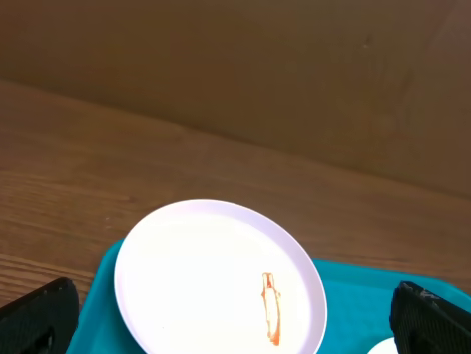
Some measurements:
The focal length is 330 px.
Could you tell me how far to the left or right the white plate at (201, 249) is from the fingers? Answer: 34 mm to the left.
i need the depth for the white plate at (201, 249) Answer: 325 mm.
